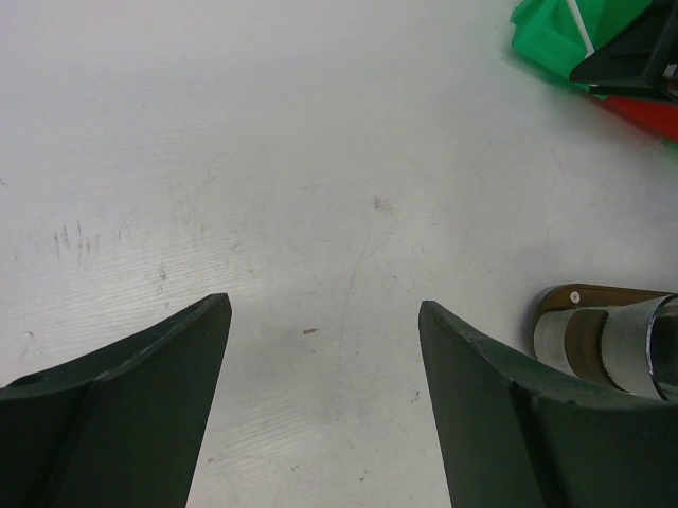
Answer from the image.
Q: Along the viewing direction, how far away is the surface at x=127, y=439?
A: The camera is separated from the surface at x=127, y=439 by 3.2 inches.
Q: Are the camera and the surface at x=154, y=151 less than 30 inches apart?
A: Yes.
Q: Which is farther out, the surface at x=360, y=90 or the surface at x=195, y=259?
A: Of the surface at x=360, y=90 and the surface at x=195, y=259, the more remote from the camera is the surface at x=360, y=90.
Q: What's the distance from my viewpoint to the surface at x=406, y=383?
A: The distance from the camera to the surface at x=406, y=383 comes out to 14.5 inches.
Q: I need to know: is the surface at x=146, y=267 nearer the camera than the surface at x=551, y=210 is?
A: Yes.
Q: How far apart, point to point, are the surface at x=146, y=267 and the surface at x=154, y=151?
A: From the surface at x=146, y=267 to the surface at x=154, y=151 it is 3.6 inches.
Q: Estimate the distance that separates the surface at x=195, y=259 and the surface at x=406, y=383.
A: Measured point to point, the surface at x=195, y=259 and the surface at x=406, y=383 are 8.2 inches apart.
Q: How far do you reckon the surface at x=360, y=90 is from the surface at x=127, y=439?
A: The distance separating the surface at x=360, y=90 and the surface at x=127, y=439 is roughly 14.4 inches.
